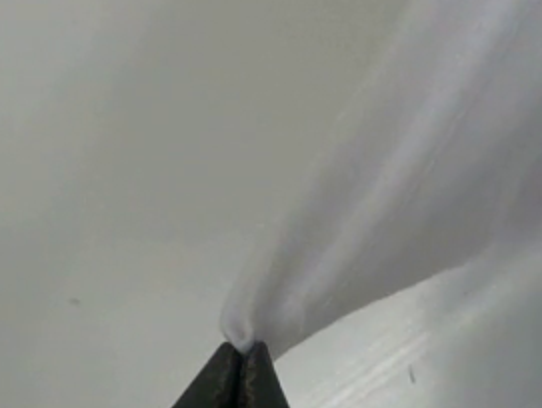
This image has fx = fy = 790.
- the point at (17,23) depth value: 49.2 centimeters
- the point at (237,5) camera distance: 45.3 centimeters
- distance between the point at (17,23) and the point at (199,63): 12.6 centimeters
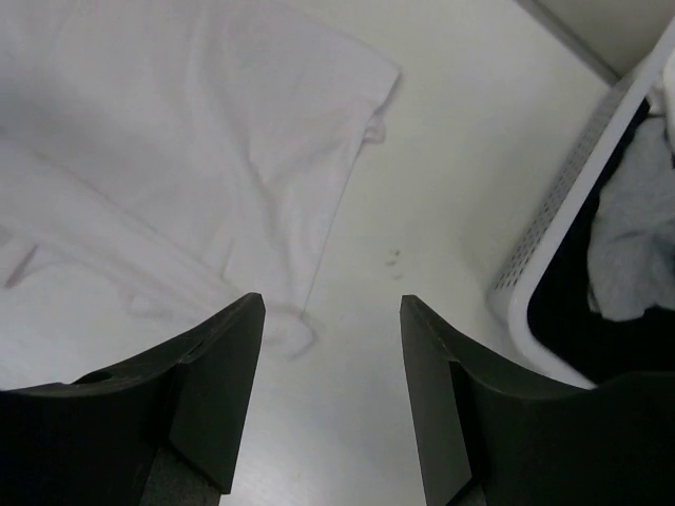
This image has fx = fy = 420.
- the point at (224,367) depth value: 10.3 centimeters
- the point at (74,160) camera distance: 32.4 centimeters
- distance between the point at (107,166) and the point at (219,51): 13.5 centimeters
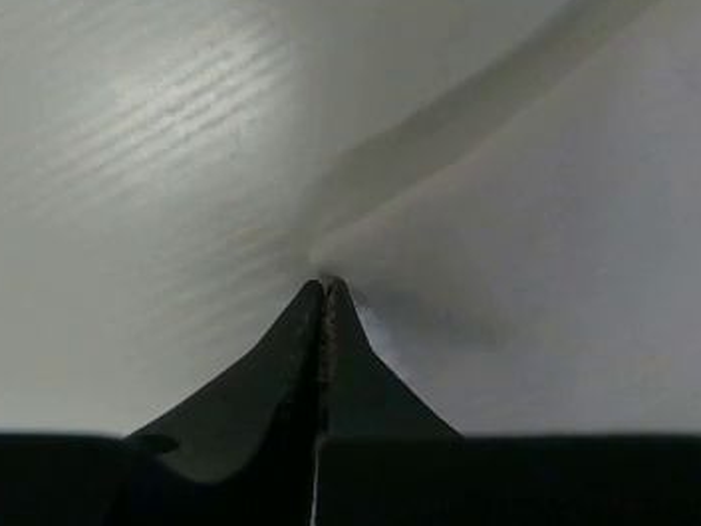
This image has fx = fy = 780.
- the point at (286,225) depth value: 14.8 centimeters
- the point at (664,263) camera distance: 14.5 centimeters
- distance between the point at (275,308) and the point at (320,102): 4.3 centimeters
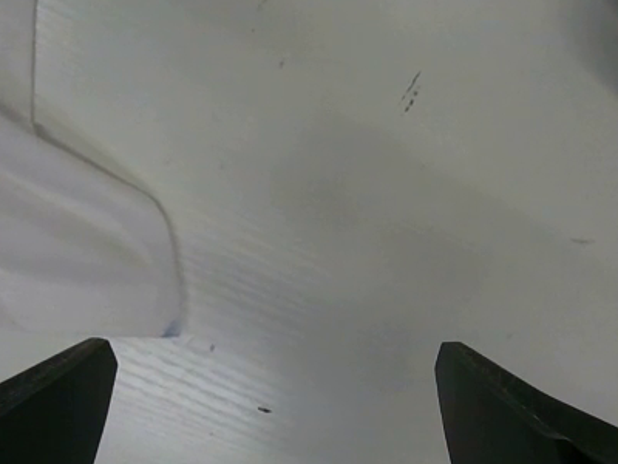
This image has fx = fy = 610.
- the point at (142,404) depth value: 26.3 centimeters
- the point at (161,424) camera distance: 26.7 centimeters
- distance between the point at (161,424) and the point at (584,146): 23.6 centimeters
